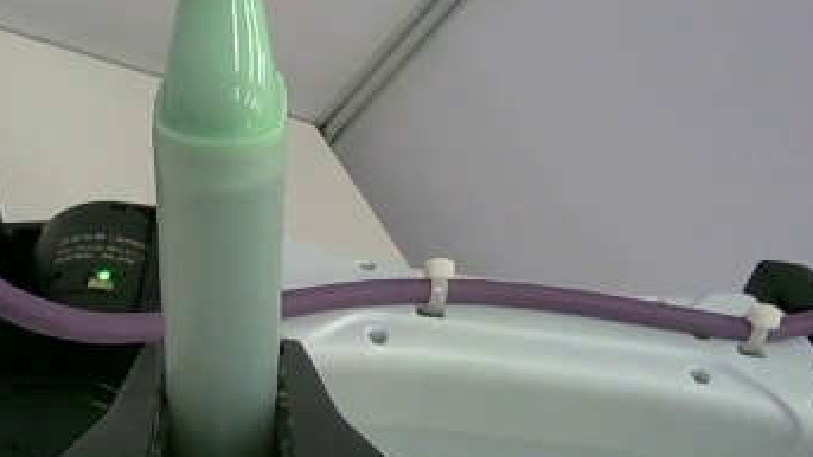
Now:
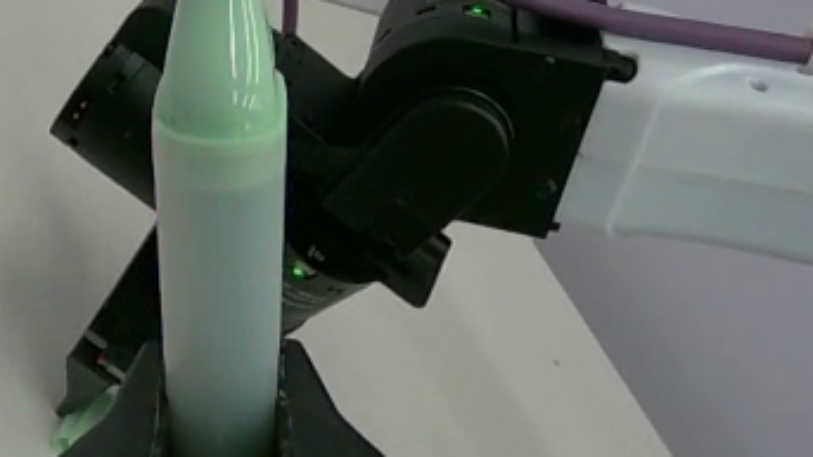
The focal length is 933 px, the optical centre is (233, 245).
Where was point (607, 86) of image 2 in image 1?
moved
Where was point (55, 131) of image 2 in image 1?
moved
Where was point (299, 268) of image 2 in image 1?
hidden
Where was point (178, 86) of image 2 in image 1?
moved
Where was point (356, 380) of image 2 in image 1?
out of view
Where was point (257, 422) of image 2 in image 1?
on the gripper
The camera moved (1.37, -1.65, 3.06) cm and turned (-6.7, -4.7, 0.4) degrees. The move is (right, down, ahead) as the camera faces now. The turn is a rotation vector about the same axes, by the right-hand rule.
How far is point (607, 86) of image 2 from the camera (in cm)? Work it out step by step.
Same point in image 1: it moved, so can't triangulate
Depth ≈ 25.1 cm
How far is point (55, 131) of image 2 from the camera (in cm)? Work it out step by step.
Same point in image 1: it moved, so can't triangulate
Depth ≈ 30.8 cm
